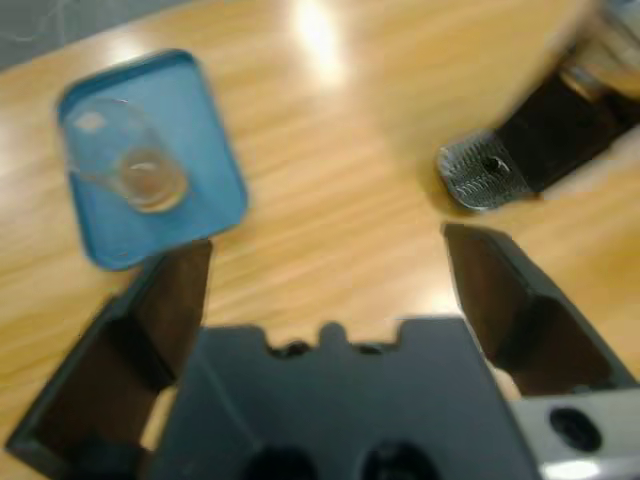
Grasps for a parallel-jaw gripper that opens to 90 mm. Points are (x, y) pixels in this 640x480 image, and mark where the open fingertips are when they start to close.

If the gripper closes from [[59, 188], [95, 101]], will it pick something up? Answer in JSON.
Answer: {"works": false, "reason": "slips"}

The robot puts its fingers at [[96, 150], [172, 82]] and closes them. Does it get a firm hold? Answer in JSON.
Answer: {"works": false, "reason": "finger_hits_object"}

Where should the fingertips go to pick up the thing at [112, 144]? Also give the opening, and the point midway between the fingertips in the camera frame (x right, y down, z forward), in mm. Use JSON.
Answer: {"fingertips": [[81, 191], [159, 117]], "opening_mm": 90, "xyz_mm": [-176, -91, 253]}

